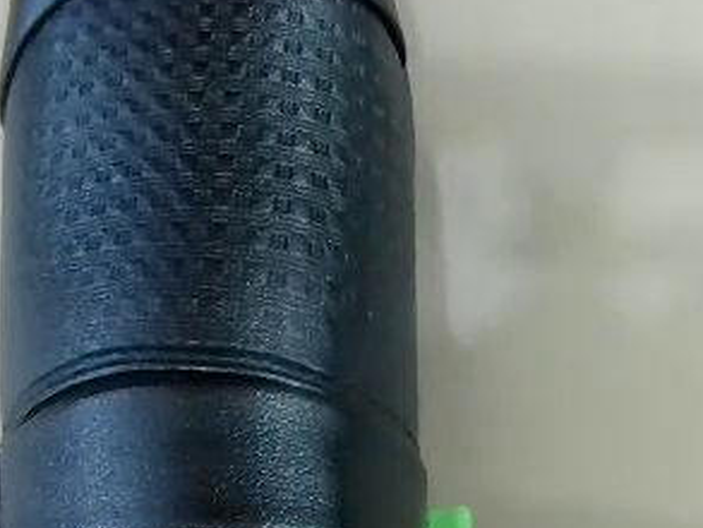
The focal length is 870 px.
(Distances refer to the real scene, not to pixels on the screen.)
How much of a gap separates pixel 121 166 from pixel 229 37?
1.09 inches

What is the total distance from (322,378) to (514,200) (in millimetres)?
79

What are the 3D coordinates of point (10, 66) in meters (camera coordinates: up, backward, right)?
(0.038, -0.155, -0.065)

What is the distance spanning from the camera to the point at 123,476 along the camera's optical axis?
109 mm

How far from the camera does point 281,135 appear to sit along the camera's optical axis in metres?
0.135

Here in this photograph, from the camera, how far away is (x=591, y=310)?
0.606 feet

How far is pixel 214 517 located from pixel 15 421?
0.125ft

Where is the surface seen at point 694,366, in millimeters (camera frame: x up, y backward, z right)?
(-22, -183, 77)

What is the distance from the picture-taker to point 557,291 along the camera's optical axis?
18.5 cm

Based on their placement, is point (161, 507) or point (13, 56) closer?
point (161, 507)

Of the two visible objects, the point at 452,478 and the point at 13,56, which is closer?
the point at 13,56

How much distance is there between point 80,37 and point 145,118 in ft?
0.074

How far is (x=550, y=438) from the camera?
0.619ft

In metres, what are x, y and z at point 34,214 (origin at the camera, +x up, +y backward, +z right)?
(0.008, -0.136, -0.052)

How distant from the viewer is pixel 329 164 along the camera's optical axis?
0.138 meters

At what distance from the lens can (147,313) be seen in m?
0.121

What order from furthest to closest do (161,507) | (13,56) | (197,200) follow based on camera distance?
(13,56) > (197,200) > (161,507)

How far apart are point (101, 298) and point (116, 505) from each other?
0.102 ft

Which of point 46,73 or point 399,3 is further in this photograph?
point 399,3

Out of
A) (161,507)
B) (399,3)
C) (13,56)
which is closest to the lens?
(161,507)

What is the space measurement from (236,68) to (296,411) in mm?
56

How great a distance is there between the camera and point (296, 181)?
134 millimetres

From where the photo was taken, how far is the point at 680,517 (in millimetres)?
187
